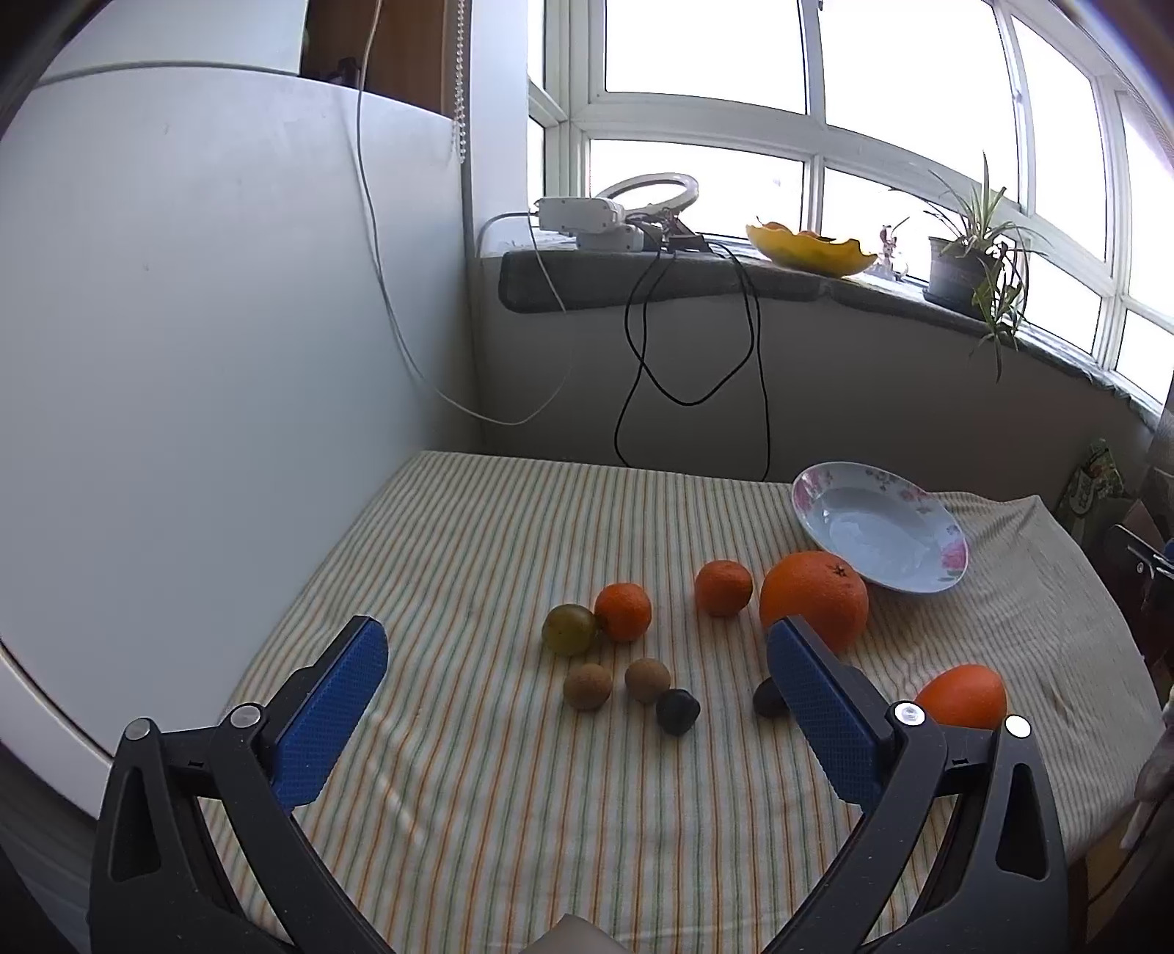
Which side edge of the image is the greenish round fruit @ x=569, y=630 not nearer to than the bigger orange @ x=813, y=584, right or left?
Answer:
right
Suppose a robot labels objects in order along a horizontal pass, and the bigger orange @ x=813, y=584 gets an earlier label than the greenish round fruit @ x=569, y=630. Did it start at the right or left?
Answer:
right
